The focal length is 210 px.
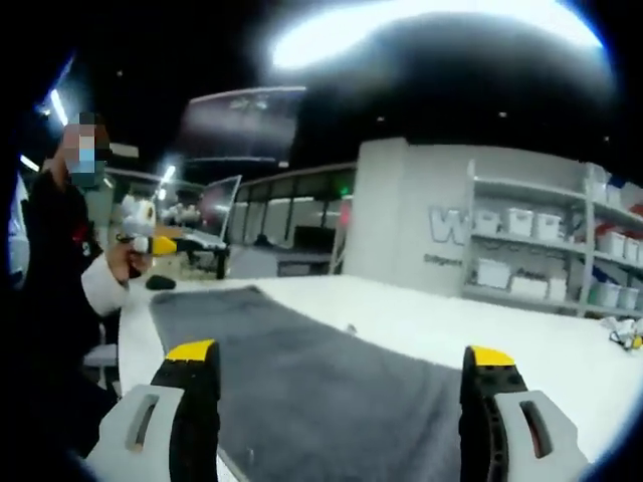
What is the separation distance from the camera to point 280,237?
4.705 meters

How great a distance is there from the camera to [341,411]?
0.186 m

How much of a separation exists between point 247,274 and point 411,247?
2092 millimetres

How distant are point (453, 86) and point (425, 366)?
2.525 meters

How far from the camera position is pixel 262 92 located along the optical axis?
25.32 inches

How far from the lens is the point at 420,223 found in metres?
2.631

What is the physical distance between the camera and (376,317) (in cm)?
55.2

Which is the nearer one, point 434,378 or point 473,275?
point 434,378

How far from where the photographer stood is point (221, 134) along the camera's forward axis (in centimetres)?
65.7

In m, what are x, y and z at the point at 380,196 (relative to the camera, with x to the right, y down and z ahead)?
(0.613, -0.726, 2.791)

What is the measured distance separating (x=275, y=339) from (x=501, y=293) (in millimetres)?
2237

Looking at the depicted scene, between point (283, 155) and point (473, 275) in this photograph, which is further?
point (473, 275)

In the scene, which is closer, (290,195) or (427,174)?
(427,174)

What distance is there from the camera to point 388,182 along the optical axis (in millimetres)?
2733

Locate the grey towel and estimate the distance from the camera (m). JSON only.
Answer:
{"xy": [322, 392], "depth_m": 0.219}

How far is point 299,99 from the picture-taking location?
2.141 ft

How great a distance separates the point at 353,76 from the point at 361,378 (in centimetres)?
260.9

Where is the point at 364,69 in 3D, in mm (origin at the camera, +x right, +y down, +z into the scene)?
(312, -1925, 1663)
